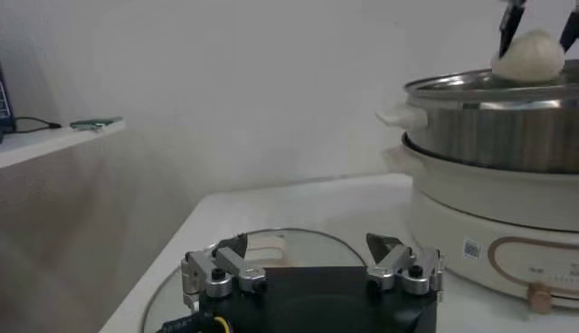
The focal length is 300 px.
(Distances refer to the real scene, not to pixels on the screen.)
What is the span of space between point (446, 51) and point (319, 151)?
1.108 ft

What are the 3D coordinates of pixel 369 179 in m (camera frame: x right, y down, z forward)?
(0.177, 0.024, 0.683)

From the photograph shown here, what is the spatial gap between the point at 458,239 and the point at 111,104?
2.396 feet

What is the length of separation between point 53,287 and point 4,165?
0.692m

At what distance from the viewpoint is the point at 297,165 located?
708 millimetres

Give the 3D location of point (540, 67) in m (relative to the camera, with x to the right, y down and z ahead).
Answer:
(0.301, -0.123, 0.356)

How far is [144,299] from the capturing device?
1.283 feet

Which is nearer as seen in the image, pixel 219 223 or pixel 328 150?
pixel 219 223

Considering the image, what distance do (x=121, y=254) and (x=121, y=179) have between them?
8.82 inches

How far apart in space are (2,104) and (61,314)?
64.0cm

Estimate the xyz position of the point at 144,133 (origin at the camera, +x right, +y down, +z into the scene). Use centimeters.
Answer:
(-34.9, -8.4, 69.7)

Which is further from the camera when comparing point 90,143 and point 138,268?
point 138,268

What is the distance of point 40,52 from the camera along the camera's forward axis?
0.647 metres

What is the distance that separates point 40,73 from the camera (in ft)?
2.171

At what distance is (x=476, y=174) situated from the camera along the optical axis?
0.282 meters

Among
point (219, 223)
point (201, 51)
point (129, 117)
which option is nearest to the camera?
point (219, 223)

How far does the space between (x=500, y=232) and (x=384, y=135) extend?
418 millimetres

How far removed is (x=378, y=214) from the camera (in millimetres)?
528

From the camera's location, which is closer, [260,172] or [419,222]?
[419,222]

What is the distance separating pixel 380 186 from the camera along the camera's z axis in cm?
63.8

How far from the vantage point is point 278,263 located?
0.352m

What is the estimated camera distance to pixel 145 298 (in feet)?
1.294

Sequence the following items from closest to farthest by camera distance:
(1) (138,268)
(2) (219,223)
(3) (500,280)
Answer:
(3) (500,280) < (2) (219,223) < (1) (138,268)
